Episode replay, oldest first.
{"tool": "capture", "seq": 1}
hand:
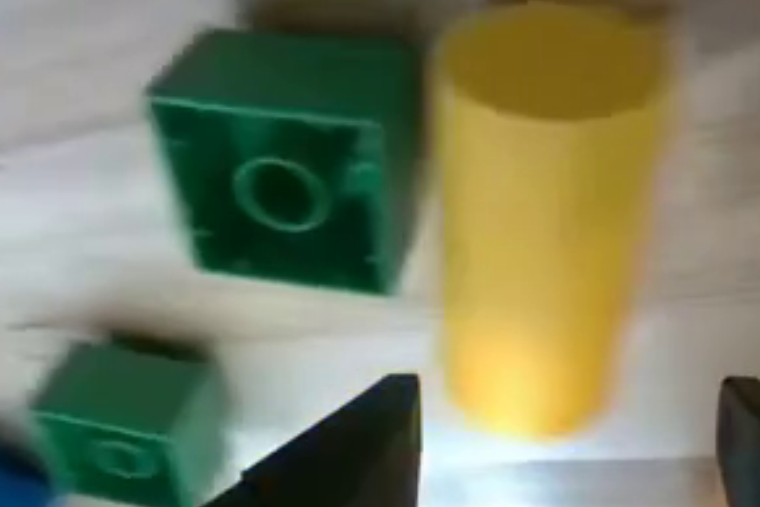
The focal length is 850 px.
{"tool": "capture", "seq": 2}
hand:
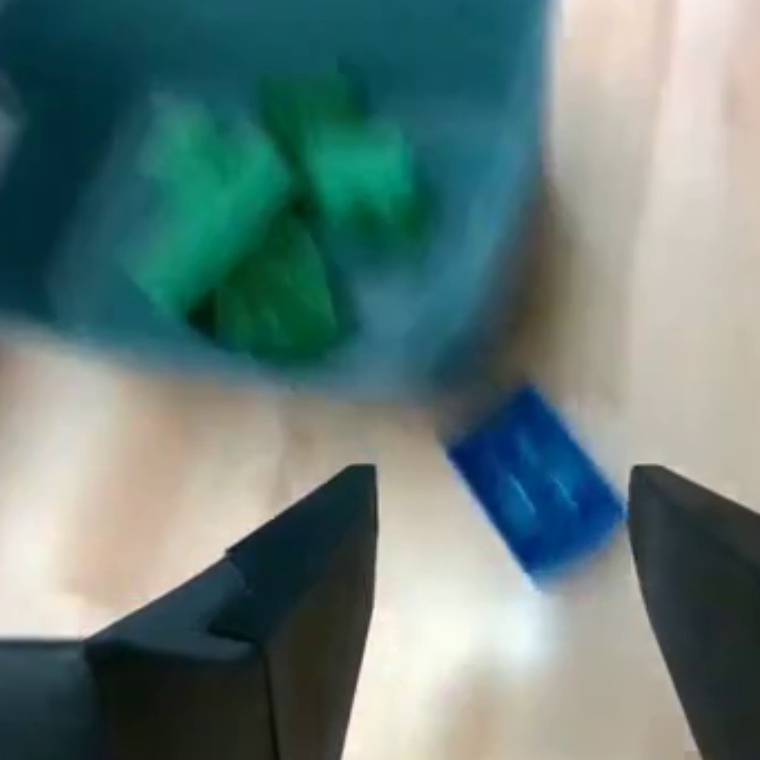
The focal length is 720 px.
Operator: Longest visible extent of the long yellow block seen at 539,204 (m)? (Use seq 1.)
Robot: 0.067
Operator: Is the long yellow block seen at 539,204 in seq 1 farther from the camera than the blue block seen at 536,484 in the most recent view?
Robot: no
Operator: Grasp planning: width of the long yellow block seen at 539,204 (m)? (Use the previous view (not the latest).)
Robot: 0.028
